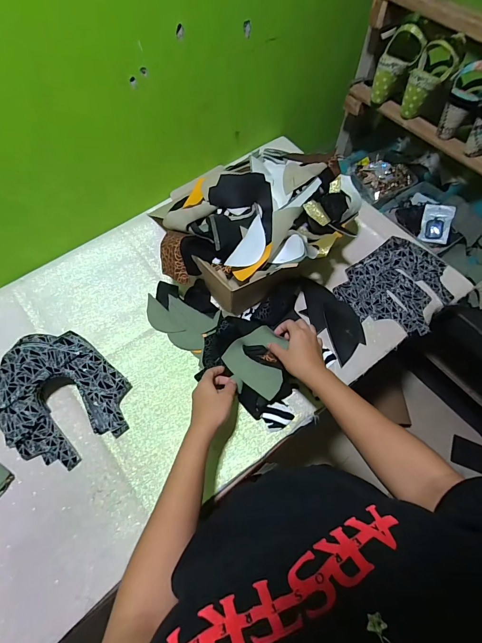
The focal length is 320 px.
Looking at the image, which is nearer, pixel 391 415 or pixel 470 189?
pixel 470 189

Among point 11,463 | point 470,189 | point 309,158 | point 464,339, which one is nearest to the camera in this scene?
point 11,463

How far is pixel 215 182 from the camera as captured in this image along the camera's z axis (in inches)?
24.82

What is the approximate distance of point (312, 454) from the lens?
1.090 meters

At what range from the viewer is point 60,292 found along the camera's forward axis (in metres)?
0.684

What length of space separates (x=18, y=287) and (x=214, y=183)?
46.6cm

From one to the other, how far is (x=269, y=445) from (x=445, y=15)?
2.710 ft

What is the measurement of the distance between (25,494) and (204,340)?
38.0 centimetres

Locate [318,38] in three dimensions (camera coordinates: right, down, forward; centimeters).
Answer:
(17.9, -65.5, 74.7)

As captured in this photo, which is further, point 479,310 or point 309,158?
point 479,310

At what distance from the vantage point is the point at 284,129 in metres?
0.887

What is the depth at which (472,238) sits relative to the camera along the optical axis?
0.868 meters

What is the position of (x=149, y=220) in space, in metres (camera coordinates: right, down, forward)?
(-0.217, -0.238, 0.762)

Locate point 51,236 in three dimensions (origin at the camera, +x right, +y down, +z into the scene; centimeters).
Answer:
(-41.4, -18.6, 70.4)

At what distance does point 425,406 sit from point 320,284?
3.041 feet

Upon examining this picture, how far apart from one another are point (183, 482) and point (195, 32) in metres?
0.710

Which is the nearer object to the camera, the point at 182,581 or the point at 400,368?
the point at 182,581

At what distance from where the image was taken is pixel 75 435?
21.95 inches

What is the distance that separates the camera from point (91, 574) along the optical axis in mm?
466

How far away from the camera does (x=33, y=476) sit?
525 mm

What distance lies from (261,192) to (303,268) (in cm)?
19.3

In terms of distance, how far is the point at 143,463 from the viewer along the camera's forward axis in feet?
1.776

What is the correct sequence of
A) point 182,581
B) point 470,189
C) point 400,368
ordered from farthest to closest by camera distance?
point 400,368, point 470,189, point 182,581
